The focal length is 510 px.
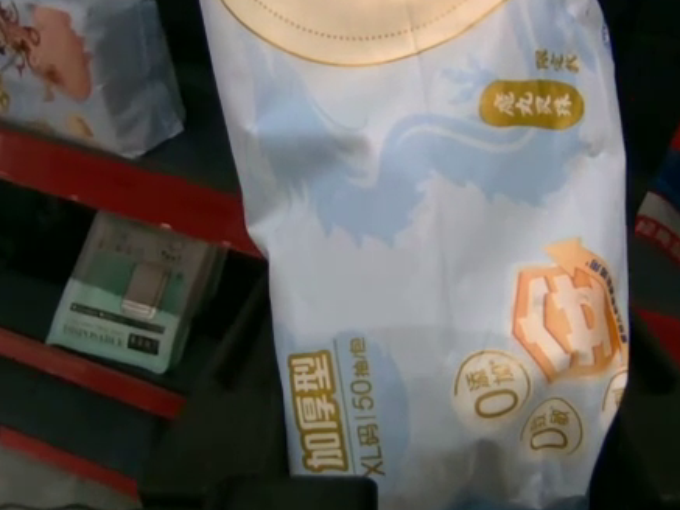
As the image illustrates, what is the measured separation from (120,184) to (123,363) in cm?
40.7

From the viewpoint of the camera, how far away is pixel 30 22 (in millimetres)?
327

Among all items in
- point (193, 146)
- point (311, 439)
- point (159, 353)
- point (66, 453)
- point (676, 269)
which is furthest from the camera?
point (66, 453)

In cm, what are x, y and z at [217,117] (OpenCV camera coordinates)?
(-9.6, -11.0, 42.3)

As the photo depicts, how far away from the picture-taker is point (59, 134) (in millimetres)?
386

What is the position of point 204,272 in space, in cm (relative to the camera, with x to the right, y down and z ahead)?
(-18.7, 2.5, 74.6)

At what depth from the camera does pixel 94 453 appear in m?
1.055

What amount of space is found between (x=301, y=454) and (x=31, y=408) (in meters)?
1.233

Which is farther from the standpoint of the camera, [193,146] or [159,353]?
[159,353]

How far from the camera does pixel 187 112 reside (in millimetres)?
428

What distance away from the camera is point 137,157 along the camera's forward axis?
0.385m

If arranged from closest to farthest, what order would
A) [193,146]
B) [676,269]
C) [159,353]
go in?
[676,269], [193,146], [159,353]

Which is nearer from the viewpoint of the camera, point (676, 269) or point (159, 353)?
point (676, 269)

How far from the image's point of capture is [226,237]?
1.231 ft

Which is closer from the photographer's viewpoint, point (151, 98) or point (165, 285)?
point (151, 98)

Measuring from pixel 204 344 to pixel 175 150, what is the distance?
43.4cm

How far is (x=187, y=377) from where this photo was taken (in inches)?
28.54

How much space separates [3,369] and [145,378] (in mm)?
627

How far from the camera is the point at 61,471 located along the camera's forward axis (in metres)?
1.178

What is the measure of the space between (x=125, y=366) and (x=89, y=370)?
0.055m

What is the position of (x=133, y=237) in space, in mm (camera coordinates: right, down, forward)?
(-285, -25, 751)

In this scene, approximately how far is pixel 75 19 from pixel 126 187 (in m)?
0.116

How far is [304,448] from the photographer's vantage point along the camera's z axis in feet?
0.274
